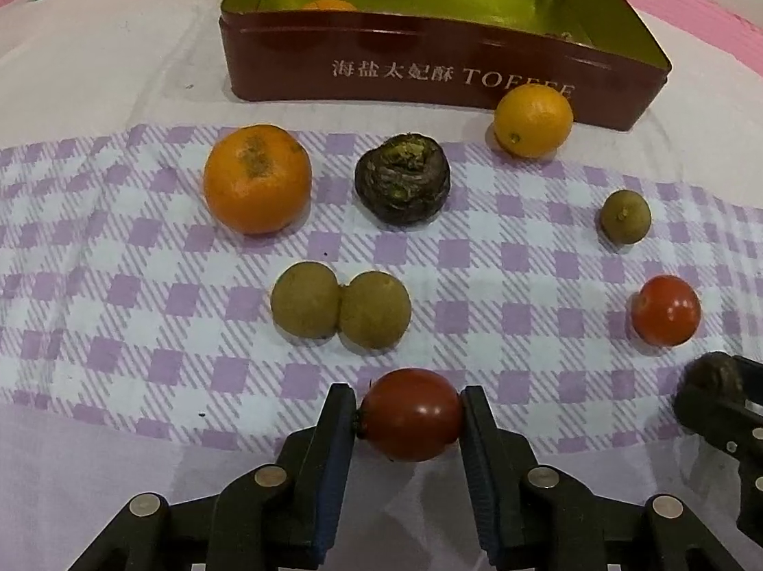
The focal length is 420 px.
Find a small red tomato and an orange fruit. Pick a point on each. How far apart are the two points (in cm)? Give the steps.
Small red tomato: at (411, 411), depth ≈ 10.3 cm
Orange fruit: at (256, 183), depth ≈ 13.3 cm
Offset across the image ≈ 8.4 cm
Depth offset = 13.3 - 10.3 = 3.0 cm
Total distance = √(offset across the image² + depth offset²) = √(8.4² + 3.0²) = 8.9 cm
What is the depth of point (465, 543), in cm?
12.5
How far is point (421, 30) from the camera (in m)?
0.156
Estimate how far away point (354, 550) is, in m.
0.120
